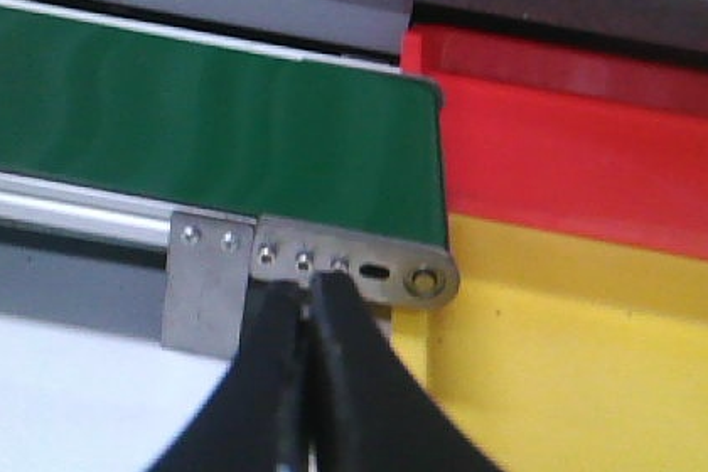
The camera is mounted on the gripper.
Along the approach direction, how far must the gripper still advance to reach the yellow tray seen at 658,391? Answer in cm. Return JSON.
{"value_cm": 20.4}
